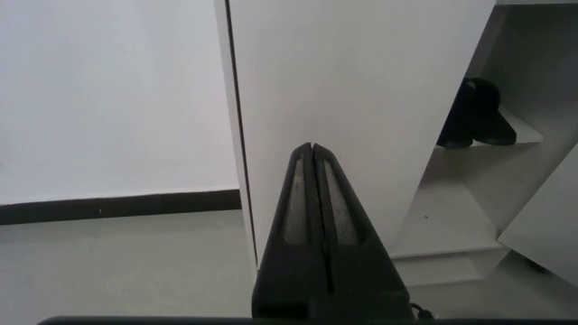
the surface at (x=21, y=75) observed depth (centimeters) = 53.0
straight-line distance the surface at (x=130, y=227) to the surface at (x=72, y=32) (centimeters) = 45.8
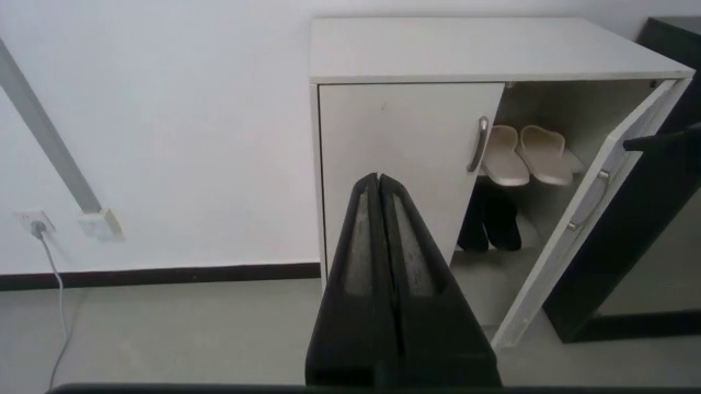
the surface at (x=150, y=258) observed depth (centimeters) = 103.1
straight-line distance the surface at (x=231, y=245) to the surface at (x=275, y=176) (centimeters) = 28.3
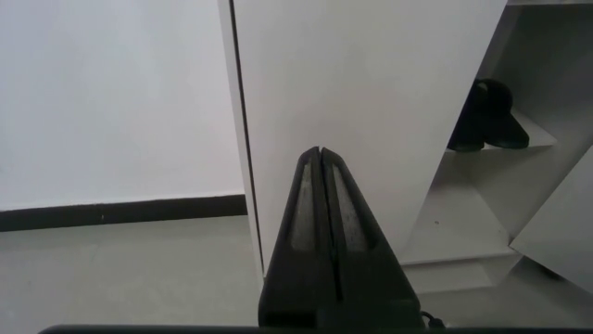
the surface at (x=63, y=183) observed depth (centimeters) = 68.3
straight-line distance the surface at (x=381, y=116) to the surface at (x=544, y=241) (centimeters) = 41.9
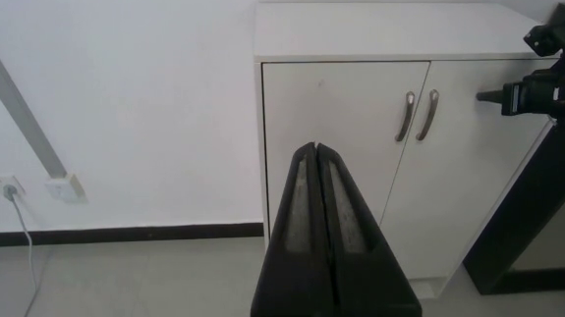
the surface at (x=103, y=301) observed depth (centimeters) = 96.0
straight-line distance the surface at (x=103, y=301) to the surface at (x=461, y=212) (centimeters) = 101.1
